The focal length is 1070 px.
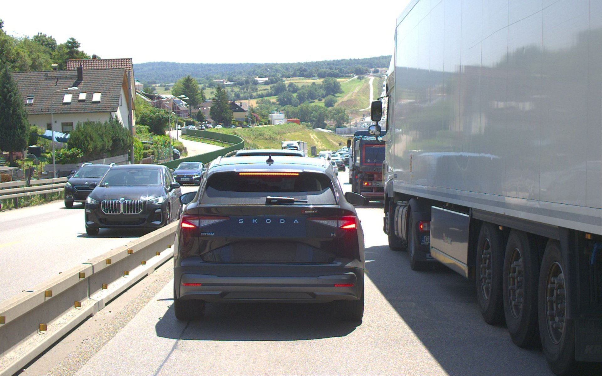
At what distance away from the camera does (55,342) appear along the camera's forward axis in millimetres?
8633

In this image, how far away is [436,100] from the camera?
557 inches

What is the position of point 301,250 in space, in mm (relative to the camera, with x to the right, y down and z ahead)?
(24, 576, 9371)

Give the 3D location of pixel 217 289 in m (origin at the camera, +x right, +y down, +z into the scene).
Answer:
(-0.70, 0.91, 9.29)

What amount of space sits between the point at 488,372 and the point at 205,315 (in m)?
2.91

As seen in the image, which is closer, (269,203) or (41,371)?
(41,371)

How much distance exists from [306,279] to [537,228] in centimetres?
210

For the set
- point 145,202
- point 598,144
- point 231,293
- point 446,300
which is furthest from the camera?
point 145,202

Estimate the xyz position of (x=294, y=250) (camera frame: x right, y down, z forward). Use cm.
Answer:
(-4, 58, 936)

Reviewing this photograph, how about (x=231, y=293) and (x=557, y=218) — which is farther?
(x=231, y=293)

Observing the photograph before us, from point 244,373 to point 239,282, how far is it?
146 cm

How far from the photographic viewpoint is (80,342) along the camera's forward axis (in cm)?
942

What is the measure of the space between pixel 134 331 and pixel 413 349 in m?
2.59

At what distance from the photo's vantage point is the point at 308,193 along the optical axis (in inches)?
375

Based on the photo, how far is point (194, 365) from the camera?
8289mm

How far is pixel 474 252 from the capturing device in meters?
11.3

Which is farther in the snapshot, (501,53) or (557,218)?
(501,53)

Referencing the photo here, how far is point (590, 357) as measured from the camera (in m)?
7.06

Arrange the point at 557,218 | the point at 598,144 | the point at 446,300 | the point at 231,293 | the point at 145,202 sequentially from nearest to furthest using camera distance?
1. the point at 598,144
2. the point at 557,218
3. the point at 231,293
4. the point at 446,300
5. the point at 145,202

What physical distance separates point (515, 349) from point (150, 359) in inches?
119

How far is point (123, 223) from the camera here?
78.7ft

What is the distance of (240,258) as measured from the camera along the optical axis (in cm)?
937

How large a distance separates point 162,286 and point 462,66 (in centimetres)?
470
